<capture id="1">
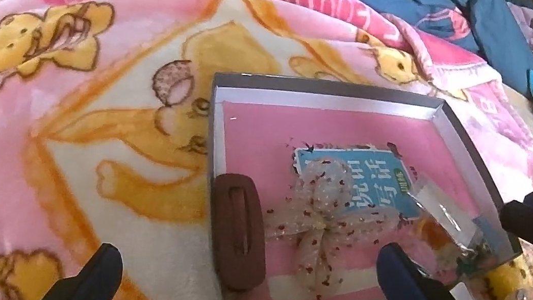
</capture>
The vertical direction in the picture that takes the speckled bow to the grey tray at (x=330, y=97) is up.
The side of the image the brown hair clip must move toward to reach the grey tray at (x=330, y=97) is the right.
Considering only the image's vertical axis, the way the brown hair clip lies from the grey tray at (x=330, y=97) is down.
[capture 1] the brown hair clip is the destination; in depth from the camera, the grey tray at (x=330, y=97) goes closer
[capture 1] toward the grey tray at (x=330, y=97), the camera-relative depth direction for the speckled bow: farther
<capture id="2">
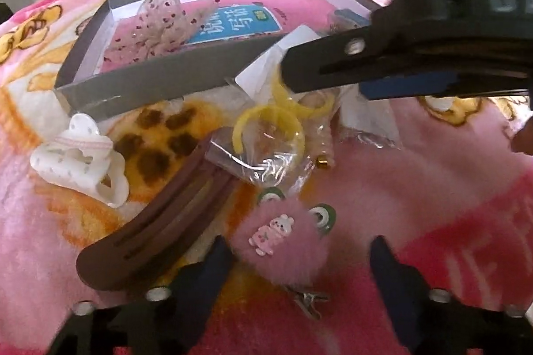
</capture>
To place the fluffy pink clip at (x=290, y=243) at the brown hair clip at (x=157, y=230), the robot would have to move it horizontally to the left in the image.
